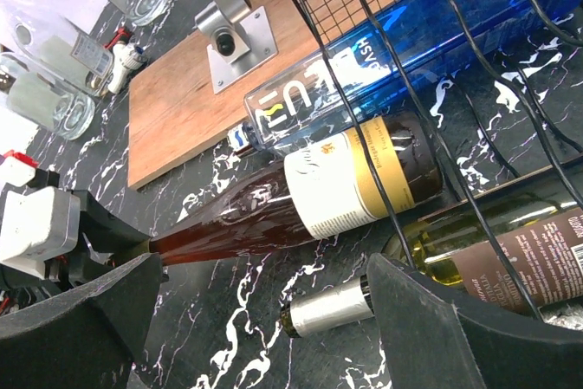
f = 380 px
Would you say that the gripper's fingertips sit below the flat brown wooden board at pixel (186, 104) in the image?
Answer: yes
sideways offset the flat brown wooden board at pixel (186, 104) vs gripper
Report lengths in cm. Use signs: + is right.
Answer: -10.8
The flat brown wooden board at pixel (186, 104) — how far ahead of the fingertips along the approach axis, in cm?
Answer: 37.6
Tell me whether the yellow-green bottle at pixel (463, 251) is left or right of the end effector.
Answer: right
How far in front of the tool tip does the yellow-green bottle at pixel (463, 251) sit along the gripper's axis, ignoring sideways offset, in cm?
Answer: 3.6
